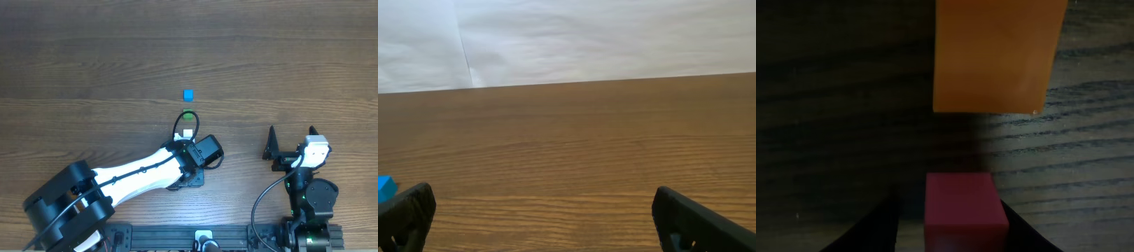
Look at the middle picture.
**Question:** What direction, left or right, puts the gripper in line with the blue cube located at <380, 188>? Use a full sentence.
**Answer:** With respect to the fingers, the blue cube located at <380, 188> is located on the left.

**Question:** What depth does the camera see the blue cube located at <380, 188> at? Use a full sentence.
**Answer:** From the lens, the blue cube located at <380, 188> is about 0.308 metres away.

